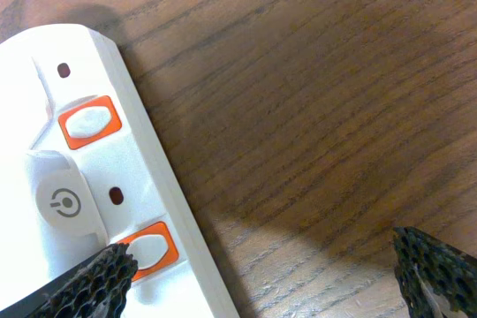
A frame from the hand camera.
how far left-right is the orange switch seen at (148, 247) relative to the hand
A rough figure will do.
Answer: left by 4 cm
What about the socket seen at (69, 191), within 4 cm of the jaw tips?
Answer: no
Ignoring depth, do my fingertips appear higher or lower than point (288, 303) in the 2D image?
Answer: higher
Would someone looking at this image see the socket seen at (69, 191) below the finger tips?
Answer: no
